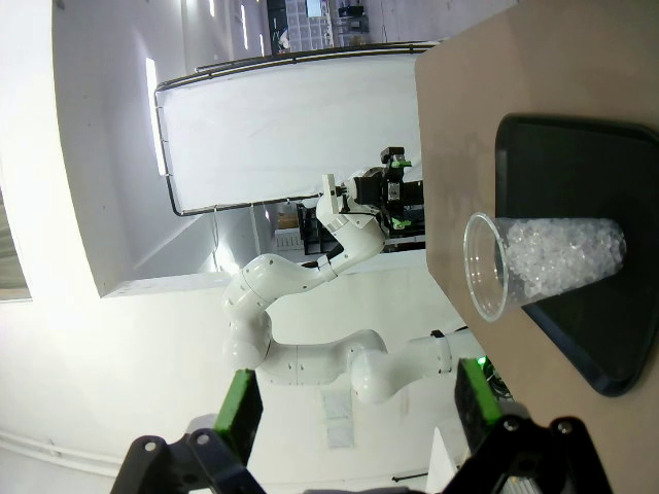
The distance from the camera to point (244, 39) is 5.8m.
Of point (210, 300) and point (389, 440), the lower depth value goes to point (210, 300).
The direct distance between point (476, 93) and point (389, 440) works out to 2.5m.
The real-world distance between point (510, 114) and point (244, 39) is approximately 6.8m.
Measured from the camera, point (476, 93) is 0.5m away.
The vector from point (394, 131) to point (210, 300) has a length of 1.6m.
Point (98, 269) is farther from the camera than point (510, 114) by 1.6m.
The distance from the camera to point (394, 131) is 2.3m.
